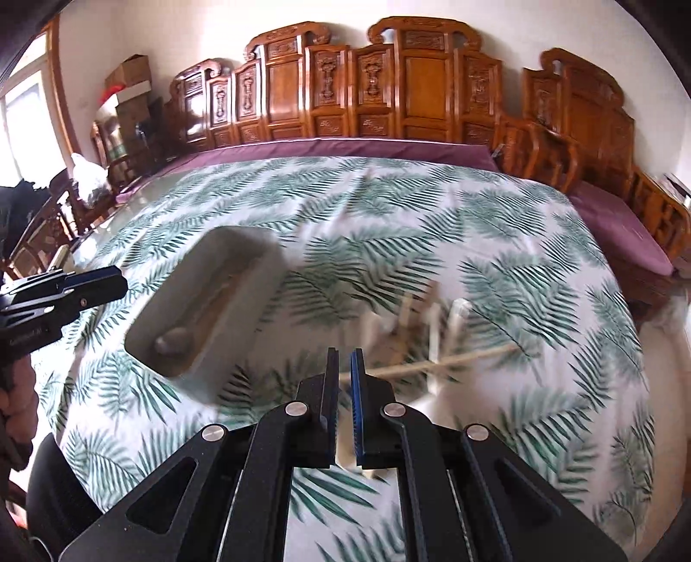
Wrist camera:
the point at (x=372, y=134) depth - 42.5 inches
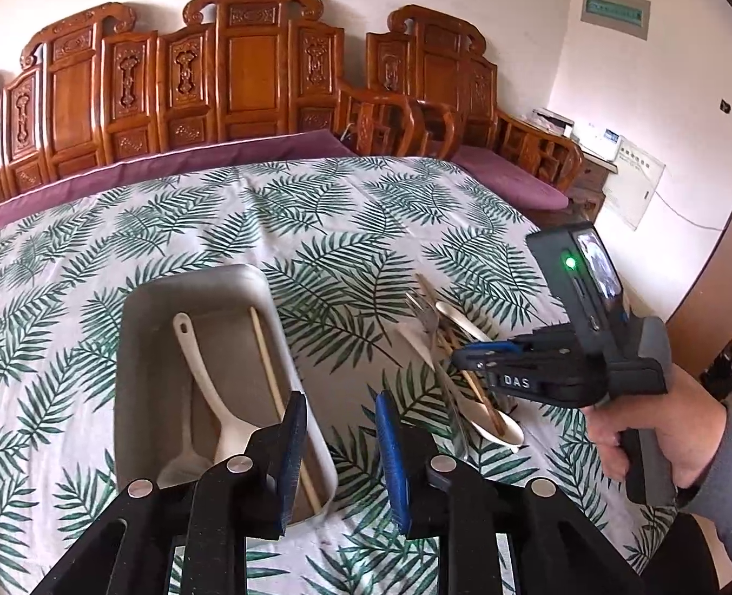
the grey tray @ (x=147, y=339) depth - 9.4 inches
